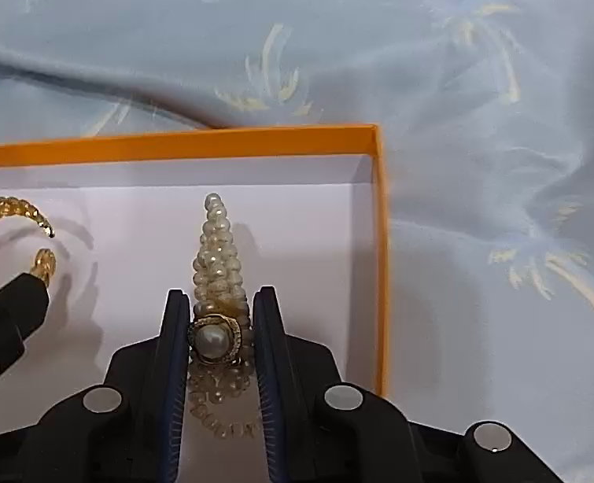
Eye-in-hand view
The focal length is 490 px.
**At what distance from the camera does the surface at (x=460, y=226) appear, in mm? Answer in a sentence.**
The depth of the surface at (x=460, y=226) is 173 mm.

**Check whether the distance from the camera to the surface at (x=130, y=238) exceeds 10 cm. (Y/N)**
Y

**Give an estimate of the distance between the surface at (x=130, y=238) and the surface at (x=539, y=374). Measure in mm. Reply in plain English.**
Straight-line distance, the surface at (x=130, y=238) to the surface at (x=539, y=374): 158 mm.

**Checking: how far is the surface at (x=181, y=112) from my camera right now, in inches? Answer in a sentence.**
The surface at (x=181, y=112) is at a depth of 7.8 in.

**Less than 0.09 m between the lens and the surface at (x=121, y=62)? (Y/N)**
N

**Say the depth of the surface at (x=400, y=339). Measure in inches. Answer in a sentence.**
From the viewpoint of this photo, the surface at (x=400, y=339) is 6.1 in away.

